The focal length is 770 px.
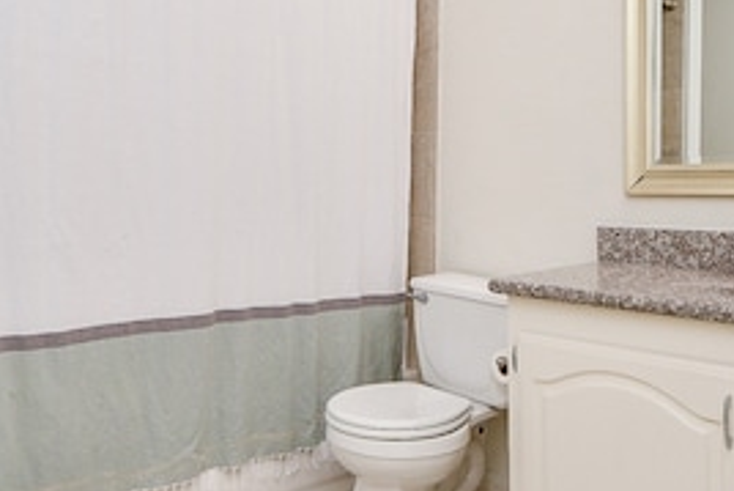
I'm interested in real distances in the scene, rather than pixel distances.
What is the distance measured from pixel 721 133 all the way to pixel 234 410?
1512mm

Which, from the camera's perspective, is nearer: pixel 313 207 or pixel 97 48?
pixel 97 48

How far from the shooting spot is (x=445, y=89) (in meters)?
2.61

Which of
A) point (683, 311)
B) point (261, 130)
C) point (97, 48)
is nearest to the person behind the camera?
point (683, 311)

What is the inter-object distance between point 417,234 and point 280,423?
81 cm

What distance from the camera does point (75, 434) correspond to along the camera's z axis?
1.93 metres

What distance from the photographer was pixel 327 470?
2.55 m

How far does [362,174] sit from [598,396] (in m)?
1.09

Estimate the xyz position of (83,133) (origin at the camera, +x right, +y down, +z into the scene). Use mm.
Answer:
(-709, -283, 1868)

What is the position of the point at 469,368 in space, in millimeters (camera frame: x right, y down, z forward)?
(293, 351, 2321)

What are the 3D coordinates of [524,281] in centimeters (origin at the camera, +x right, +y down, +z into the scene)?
(36, 8, 186)

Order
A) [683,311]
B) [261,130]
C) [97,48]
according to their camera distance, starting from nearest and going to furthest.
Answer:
[683,311], [97,48], [261,130]

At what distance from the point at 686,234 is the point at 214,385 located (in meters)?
1.33

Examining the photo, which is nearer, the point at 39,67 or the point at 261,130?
the point at 39,67

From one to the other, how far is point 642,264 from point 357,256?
34.4 inches

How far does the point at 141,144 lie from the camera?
6.48 ft

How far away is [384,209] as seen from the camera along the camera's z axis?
2598 mm

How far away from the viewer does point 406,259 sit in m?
2.70

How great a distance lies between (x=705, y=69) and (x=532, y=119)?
0.51 metres

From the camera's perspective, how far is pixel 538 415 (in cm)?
186

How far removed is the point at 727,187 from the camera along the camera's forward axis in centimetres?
198

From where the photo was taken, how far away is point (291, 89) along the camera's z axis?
2304 mm
